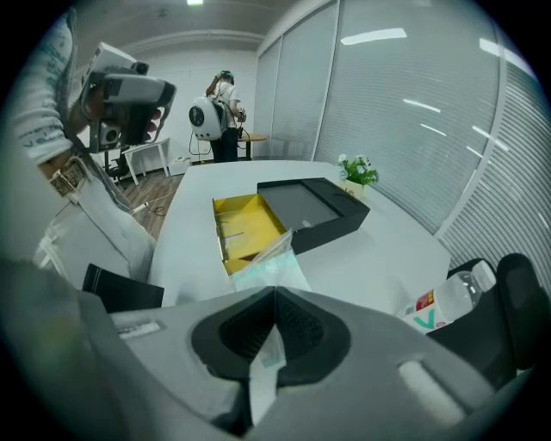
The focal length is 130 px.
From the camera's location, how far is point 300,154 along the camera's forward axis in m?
1.344

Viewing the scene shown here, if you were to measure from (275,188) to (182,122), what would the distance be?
3.309m

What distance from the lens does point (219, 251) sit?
10.32 inches

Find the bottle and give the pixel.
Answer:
(441, 306)

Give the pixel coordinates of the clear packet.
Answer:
(269,264)

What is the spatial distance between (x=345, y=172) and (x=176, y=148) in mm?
3489

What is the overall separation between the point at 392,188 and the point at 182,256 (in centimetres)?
99.4

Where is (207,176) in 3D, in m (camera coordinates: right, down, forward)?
(-0.324, -0.211, 0.544)

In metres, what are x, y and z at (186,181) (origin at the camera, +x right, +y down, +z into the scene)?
(-0.399, -0.178, 0.492)

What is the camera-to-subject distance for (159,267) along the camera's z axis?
207mm

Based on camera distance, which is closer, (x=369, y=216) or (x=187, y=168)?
(x=369, y=216)

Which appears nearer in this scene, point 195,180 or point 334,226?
point 334,226

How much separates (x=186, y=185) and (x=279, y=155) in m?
1.637

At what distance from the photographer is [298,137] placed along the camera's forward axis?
131.1 cm

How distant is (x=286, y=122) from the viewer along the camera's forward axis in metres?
1.441

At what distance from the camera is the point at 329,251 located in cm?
29.3

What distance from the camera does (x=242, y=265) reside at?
0.724 feet

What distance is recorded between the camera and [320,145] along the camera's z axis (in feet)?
3.454

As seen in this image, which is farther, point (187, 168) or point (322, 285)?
point (187, 168)
